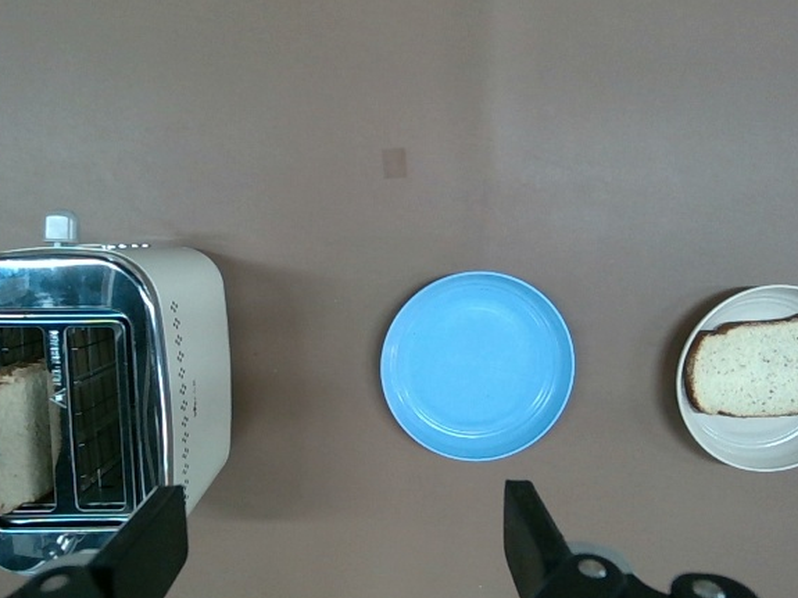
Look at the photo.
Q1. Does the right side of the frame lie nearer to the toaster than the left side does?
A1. no

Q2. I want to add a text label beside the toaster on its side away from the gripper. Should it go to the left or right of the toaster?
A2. left

